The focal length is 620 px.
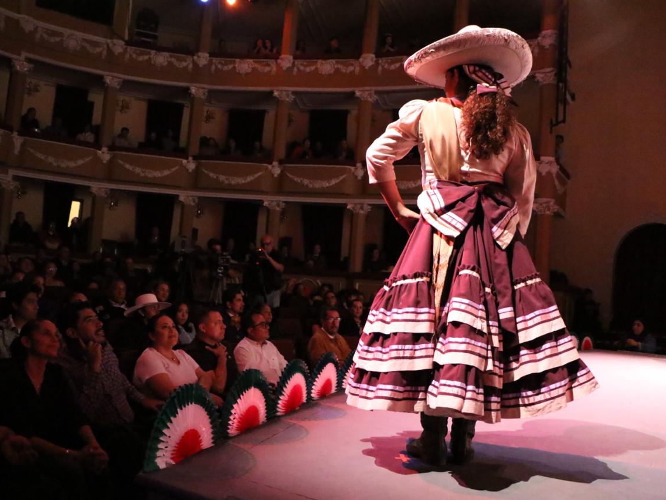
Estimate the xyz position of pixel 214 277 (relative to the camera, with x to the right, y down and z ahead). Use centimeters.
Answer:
(-195, 45, 1021)

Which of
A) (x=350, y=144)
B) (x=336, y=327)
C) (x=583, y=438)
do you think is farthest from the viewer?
(x=350, y=144)

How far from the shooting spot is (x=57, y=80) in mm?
14459

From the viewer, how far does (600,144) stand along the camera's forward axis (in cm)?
1274

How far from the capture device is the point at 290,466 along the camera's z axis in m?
2.16

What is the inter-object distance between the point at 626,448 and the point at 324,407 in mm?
1385

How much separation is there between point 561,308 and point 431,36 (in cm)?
748

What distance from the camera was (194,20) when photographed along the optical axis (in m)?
15.7

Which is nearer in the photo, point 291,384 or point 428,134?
point 428,134

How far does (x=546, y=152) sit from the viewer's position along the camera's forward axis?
39.0 feet

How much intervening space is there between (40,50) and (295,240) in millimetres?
7060

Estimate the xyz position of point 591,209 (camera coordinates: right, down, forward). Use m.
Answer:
(5.29, -0.82, 12.86)

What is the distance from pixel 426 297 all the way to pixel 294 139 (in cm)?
1387

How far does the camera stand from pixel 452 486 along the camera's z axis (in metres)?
1.99

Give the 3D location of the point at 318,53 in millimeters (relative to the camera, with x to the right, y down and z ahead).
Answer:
(-342, -4669, 14777)

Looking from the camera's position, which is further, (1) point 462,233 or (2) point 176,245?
(2) point 176,245

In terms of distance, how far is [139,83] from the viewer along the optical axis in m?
14.7

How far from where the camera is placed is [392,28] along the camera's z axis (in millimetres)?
15366

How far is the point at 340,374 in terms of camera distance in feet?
12.6

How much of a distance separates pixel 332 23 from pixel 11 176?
831cm

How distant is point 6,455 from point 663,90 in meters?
13.1

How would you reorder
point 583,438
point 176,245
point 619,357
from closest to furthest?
point 583,438
point 619,357
point 176,245

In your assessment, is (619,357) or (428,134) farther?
(619,357)
